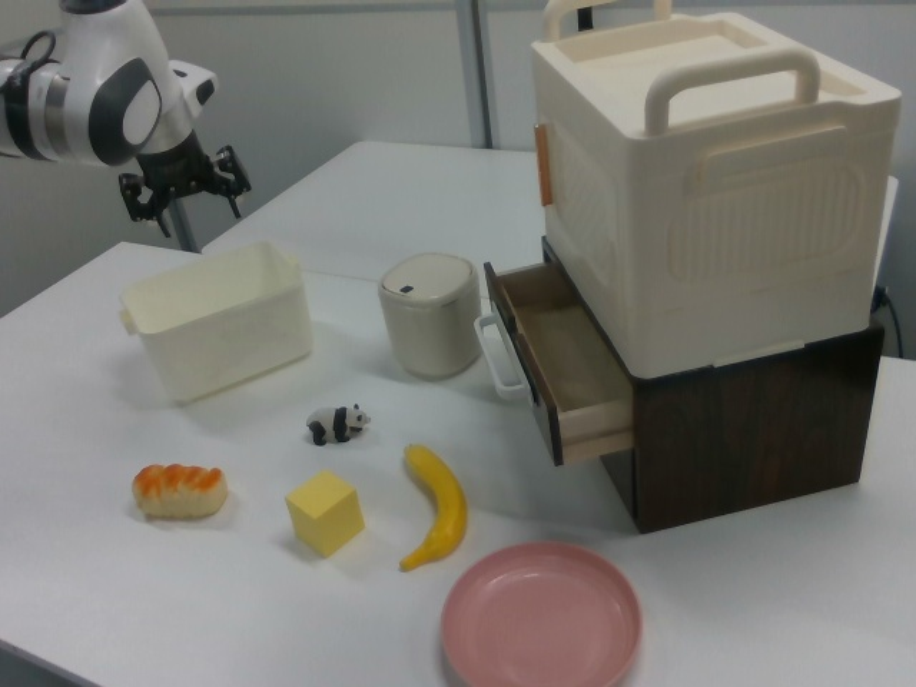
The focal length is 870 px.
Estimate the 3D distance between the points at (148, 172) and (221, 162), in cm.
9.0
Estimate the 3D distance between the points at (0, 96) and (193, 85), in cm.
21.4
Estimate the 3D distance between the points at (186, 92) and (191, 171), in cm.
9.6
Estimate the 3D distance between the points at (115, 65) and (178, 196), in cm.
25.4
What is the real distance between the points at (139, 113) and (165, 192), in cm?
20.5
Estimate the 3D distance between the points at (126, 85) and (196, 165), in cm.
19.2
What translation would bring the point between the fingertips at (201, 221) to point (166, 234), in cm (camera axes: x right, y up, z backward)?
-4.0, -1.9, 1.7
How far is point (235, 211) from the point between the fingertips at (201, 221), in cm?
5.1
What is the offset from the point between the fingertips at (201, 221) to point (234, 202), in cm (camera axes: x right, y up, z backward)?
4.8, 2.2, 1.8
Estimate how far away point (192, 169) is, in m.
1.04
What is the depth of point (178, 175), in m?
1.03
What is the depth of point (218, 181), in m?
1.10
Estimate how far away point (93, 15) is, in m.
0.84
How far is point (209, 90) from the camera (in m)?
1.02
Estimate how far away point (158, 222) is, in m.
1.11
